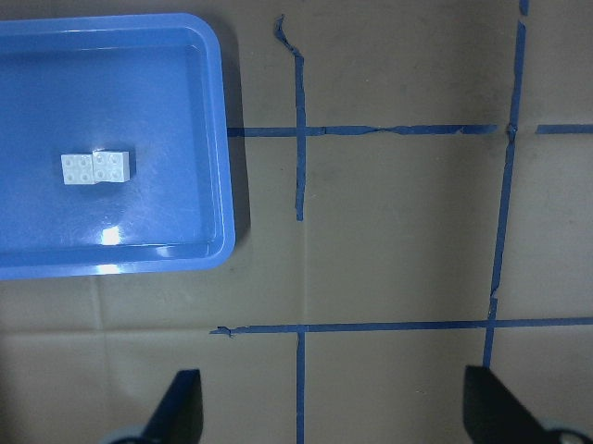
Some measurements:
How far back from the lens is the surface at (x=209, y=297)?
a. 0.522 m
b. 0.792 m
-> a
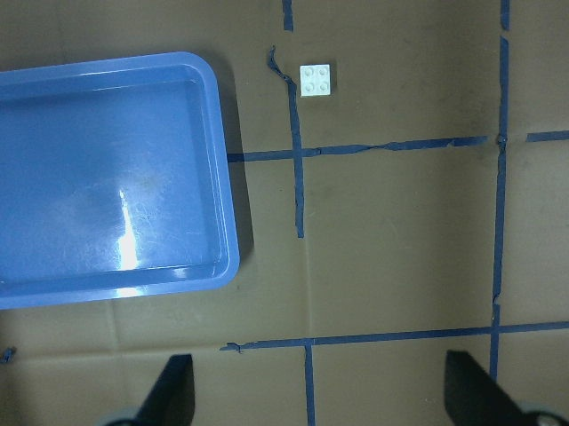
How far back from the lens is the surface at (x=421, y=23)?
a. 1.533 m
b. 0.247 m
c. 0.454 m
d. 0.834 m
-> c
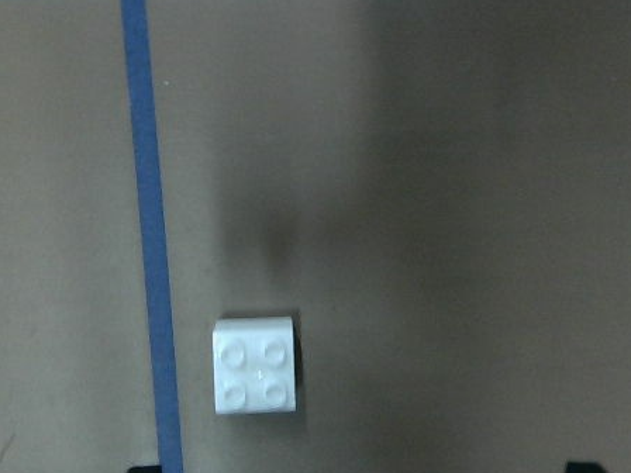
How far back from the lens is the surface at (x=254, y=228)?
a. 0.497 m
b. 0.081 m
c. 0.149 m
d. 0.272 m
-> d
